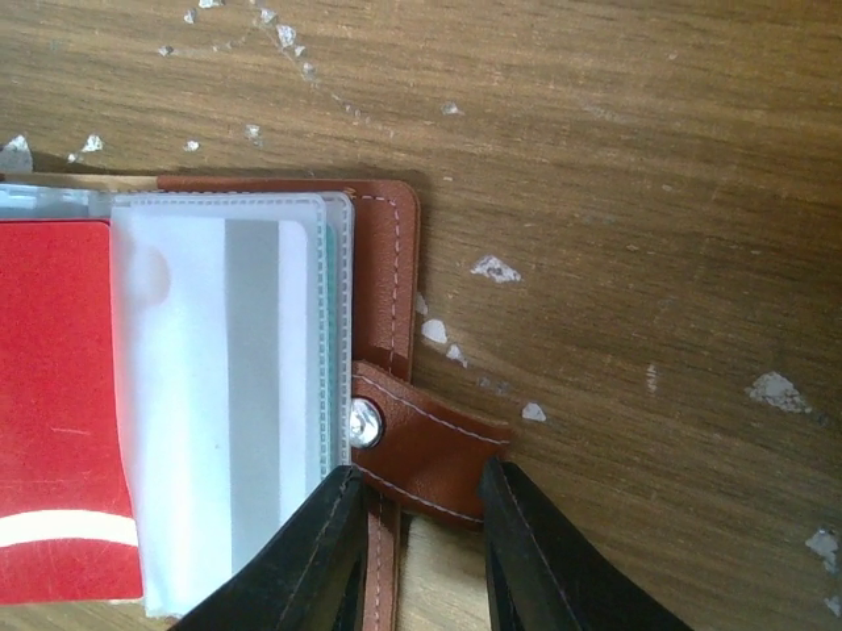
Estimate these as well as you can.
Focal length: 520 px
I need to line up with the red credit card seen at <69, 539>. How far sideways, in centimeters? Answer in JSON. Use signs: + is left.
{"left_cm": 8.0}
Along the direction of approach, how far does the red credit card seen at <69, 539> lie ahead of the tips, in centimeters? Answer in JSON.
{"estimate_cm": 1.0}
